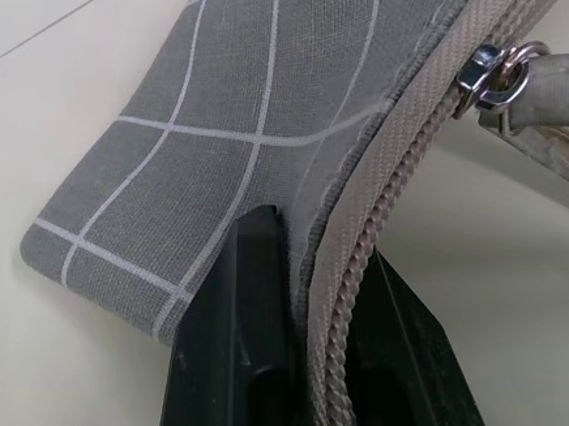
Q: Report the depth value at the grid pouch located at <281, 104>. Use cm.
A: Roughly 11.1 cm
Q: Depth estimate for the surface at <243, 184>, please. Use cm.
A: Roughly 11.2 cm
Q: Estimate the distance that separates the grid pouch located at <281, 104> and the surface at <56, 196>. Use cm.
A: Roughly 8.0 cm
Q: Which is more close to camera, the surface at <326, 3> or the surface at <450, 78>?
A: The surface at <450, 78>
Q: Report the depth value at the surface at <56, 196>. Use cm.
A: Roughly 15.0 cm
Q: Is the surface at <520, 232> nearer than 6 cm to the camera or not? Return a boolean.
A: False
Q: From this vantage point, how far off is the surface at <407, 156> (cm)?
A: Roughly 6.9 cm
